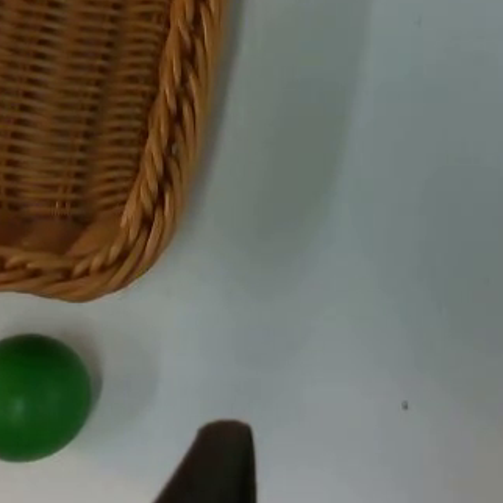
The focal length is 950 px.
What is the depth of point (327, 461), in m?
0.341
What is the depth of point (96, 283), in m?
0.299
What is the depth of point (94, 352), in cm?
35.7
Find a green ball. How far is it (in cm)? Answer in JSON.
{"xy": [25, 391], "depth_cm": 32.1}
